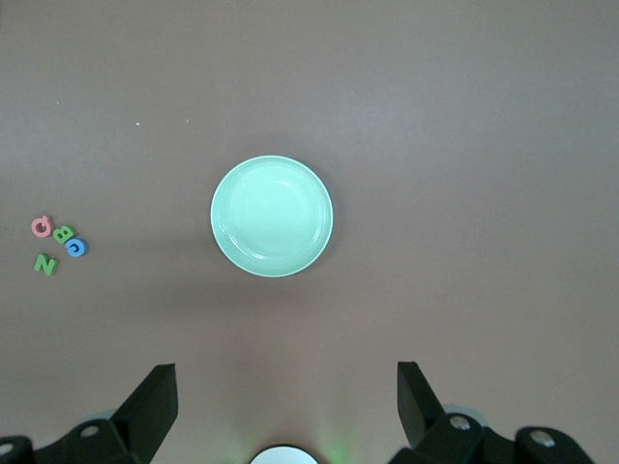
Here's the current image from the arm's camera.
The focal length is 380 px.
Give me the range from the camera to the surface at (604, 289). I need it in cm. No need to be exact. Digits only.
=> 64
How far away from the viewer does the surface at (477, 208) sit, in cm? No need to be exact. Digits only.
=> 62
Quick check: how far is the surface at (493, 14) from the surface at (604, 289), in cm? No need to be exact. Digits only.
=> 49
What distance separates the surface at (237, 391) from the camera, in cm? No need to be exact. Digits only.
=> 68
